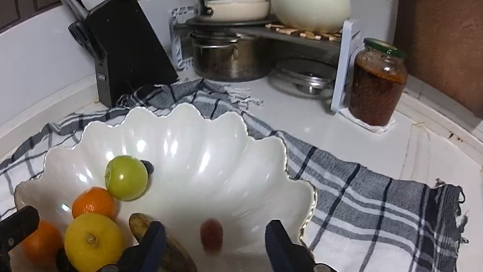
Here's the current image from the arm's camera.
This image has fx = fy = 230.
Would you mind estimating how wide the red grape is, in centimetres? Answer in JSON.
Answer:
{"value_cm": 2.1}
